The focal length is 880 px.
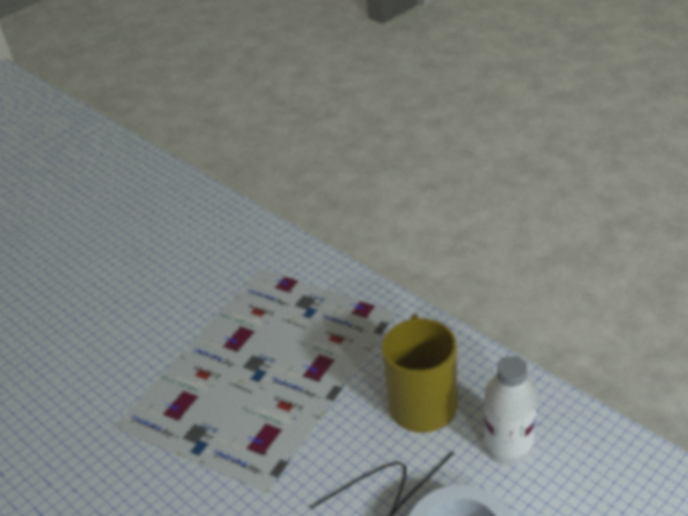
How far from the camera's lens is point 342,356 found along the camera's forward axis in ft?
3.52

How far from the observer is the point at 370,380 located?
3.402 feet

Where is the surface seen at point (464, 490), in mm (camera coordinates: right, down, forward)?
(119, 230, 853)

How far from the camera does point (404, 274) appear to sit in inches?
82.91

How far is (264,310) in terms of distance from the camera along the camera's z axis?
1.15 meters

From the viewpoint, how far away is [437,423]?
3.160ft

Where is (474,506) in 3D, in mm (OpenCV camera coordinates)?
(129, 245, 849)

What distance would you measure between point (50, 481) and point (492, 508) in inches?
18.94

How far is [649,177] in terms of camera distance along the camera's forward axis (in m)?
2.30

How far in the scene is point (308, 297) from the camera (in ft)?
3.79

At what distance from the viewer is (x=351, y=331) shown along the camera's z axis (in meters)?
1.10

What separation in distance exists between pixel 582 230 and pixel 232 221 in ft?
3.78

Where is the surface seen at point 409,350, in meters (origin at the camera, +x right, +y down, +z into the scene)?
(0.075, 0.106, 0.991)

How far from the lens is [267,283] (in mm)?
1184

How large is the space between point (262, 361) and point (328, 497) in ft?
0.72
